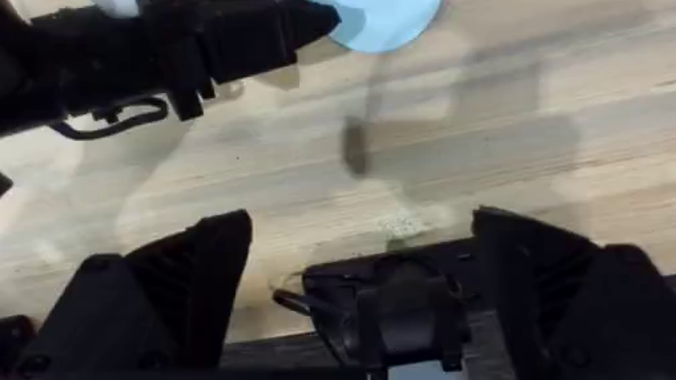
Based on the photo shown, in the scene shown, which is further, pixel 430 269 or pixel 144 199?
pixel 144 199

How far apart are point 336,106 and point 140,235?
0.230m

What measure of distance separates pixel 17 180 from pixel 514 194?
0.470 meters

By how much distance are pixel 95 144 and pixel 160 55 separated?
0.806ft

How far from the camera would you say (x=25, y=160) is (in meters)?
0.476

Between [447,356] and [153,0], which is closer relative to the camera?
[153,0]

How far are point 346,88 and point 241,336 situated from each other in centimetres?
27.1

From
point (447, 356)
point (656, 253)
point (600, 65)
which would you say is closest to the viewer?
point (447, 356)

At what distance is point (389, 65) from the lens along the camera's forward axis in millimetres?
416

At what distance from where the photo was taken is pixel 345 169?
44.3 centimetres

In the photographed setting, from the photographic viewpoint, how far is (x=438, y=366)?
312 mm

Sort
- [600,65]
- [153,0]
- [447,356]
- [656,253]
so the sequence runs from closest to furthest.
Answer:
[153,0]
[447,356]
[600,65]
[656,253]

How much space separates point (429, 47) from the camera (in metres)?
0.408

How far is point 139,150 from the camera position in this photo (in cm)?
46.1

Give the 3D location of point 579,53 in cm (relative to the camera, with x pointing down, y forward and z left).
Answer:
(-11.4, 39.6, -20.1)

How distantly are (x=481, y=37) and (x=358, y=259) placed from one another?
0.741 feet

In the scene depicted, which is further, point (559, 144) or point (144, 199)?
point (144, 199)

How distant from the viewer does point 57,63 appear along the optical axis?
24.8 cm

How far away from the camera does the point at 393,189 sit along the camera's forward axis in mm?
443

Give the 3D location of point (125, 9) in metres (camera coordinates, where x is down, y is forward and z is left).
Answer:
(-0.094, 0.257, 0.110)

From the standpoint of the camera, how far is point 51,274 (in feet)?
1.656

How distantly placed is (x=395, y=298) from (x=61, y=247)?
13.94 inches

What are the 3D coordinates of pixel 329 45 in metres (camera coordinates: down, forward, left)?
(-0.124, 0.418, 0.007)
